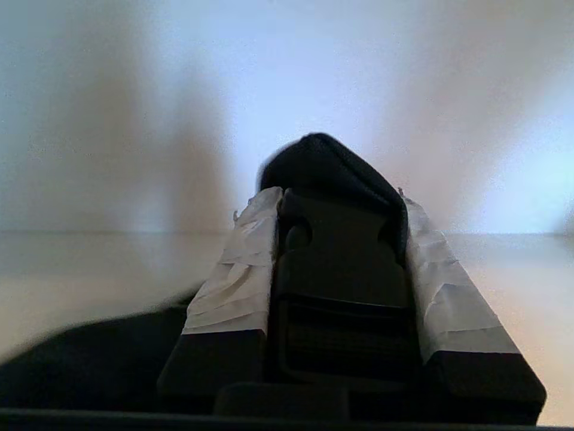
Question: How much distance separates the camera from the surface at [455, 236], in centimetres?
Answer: Roughly 55.4 centimetres

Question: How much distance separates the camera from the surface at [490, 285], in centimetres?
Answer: Roughly 45.8 centimetres

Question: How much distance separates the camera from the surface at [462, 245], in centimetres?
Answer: Roughly 53.0 centimetres

